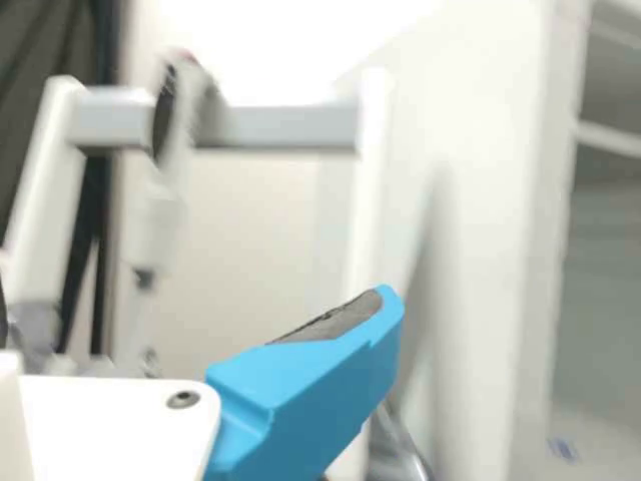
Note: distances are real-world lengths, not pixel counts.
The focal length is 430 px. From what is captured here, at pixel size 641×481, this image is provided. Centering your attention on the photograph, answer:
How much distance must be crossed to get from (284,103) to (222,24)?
92.2 centimetres

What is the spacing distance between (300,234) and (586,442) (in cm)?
82.1

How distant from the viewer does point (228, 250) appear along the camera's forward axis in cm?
117.8

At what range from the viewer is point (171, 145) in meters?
0.329

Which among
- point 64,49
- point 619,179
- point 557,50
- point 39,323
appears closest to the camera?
point 557,50

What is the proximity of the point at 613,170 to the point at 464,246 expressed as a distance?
26.6 cm

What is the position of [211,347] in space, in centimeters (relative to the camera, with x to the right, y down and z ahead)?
(-30.6, 29.1, 118.9)

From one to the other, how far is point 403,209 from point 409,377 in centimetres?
15.2

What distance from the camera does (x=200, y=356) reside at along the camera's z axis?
1193 millimetres

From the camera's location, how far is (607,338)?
1.716ft

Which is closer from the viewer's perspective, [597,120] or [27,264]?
[27,264]

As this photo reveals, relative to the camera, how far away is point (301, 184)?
3.787 ft

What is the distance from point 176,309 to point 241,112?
3.189ft

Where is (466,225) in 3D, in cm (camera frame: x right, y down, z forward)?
(10.7, -1.1, 33.0)

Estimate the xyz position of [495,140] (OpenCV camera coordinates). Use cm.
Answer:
(12.0, -7.0, 30.8)

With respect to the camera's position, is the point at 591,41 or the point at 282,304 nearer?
the point at 591,41

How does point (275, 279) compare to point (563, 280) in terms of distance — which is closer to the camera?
point (563, 280)

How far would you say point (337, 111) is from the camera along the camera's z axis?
1.091 ft

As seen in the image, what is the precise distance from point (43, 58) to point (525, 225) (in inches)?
44.08

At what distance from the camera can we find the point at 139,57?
116.7cm

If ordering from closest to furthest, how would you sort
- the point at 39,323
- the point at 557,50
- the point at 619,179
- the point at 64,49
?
the point at 557,50, the point at 39,323, the point at 619,179, the point at 64,49

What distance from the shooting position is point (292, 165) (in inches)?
45.65

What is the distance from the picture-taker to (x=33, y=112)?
98.3cm
